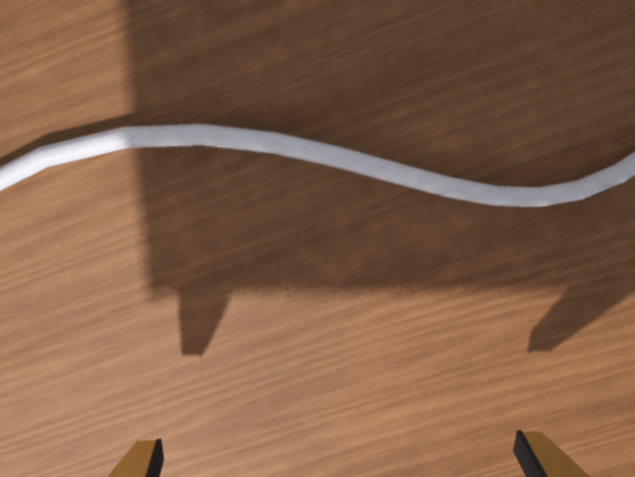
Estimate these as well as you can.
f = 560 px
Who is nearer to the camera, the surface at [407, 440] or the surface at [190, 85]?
The surface at [190, 85]
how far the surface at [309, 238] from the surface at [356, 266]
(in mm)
About 12 millimeters
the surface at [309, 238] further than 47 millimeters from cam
Yes
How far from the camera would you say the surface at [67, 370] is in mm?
About 125 millimeters
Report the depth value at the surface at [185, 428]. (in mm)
About 132 millimeters
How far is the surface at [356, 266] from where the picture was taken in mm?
About 120 millimeters
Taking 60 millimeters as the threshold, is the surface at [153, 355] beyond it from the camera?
Yes
